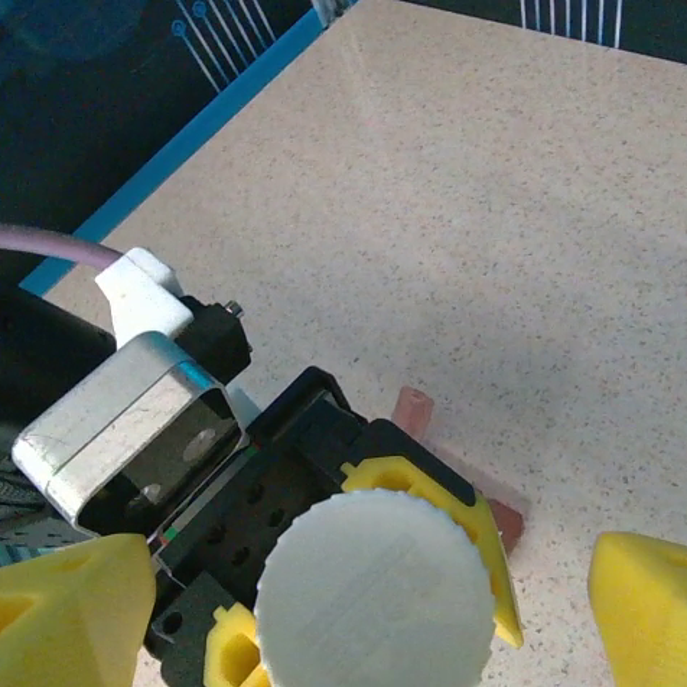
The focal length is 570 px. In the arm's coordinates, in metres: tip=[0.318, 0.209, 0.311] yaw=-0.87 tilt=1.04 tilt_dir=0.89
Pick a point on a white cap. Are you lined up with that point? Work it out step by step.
White cap: pixel (377, 602)
Going straight down, the gripper lands at: (372, 563)
Error right in the image ≈ 0.000 m
Error up in the image ≈ -0.006 m
Image right, in the arm's axes = (cos(yaw), sin(yaw)) = (cos(-0.87), sin(-0.87)) = (0.645, -0.764)
Image up, in the arm's axes = (-sin(yaw), cos(yaw)) = (0.764, 0.645)
Move = error right × image right + error up × image up = 0.000 × (0.645, -0.764) + (-0.006) × (0.764, 0.645) = (-0.005, -0.004) m
Target = tip + move = (0.318, 0.209) + (-0.005, -0.004) = (0.313, 0.205) m
Length of the move = √((-0.005)² + (-0.004)²) = 0.006 m
Lined up (within 0.02 m)? 0.006 < 0.02, so yes
